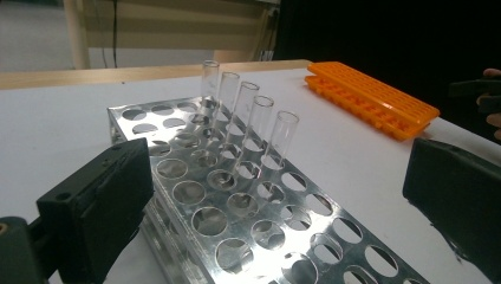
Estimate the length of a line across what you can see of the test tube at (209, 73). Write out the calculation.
Real span ≈ 3.1 cm
Edges: (208, 96), (211, 61)
Span in pixels = √((211 − 208)² + (96 − 61)²) = 35 px
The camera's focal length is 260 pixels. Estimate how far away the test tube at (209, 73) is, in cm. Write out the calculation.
Depth = focal length × real span ÷ span in pixels = 260 × 3.1 ÷ 35 = 23.0 cm
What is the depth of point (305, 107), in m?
0.475
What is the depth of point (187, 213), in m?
0.144
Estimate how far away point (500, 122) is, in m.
0.429
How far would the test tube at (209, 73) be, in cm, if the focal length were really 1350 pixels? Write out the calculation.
Depth = focal length × real span ÷ span in pixels = 1350 × 3.1 ÷ 35 = 119.6 cm
